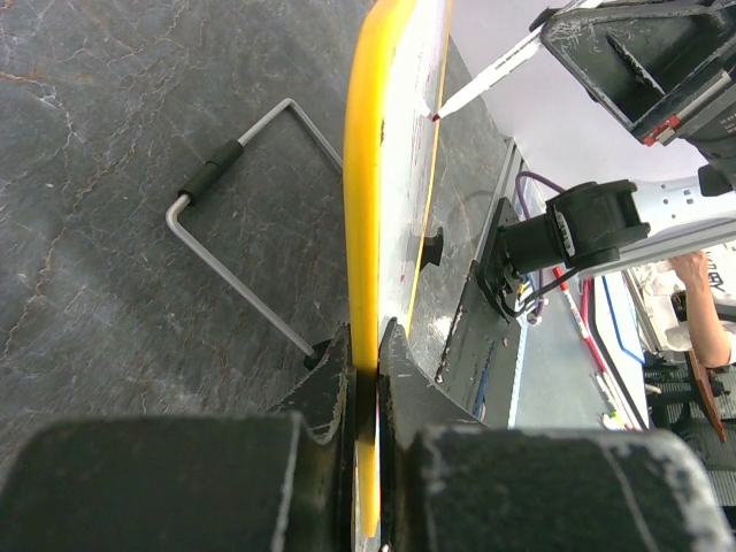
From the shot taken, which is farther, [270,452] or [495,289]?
[495,289]

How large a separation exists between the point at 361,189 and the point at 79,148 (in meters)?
0.175

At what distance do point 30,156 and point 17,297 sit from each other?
5.7 centimetres

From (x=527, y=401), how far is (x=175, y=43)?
1.499 feet

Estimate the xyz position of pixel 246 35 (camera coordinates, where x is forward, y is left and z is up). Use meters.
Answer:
(0.299, 0.086, 0.162)

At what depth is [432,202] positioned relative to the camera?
0.452 m

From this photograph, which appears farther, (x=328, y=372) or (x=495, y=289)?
(x=495, y=289)

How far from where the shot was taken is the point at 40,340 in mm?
161

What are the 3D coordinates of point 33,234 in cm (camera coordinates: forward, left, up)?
(16.9, 12.9, 1.6)

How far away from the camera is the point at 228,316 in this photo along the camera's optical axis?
227 millimetres

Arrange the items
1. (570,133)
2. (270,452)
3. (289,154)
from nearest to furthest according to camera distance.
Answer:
(270,452), (289,154), (570,133)

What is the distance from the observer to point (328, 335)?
0.280 meters

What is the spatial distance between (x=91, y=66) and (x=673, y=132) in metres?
0.306

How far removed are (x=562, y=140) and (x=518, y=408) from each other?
0.491 metres

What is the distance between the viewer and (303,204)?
296mm

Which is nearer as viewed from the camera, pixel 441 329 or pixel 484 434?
pixel 484 434

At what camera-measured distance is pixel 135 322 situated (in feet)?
0.622

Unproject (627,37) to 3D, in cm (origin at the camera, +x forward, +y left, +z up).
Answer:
(24.0, -13.6, 12.9)

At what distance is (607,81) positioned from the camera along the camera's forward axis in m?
0.255

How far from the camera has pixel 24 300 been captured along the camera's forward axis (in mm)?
161

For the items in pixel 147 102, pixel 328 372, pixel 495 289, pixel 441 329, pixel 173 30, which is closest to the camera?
pixel 328 372

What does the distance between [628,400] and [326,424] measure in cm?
93.3

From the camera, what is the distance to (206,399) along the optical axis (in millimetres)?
205
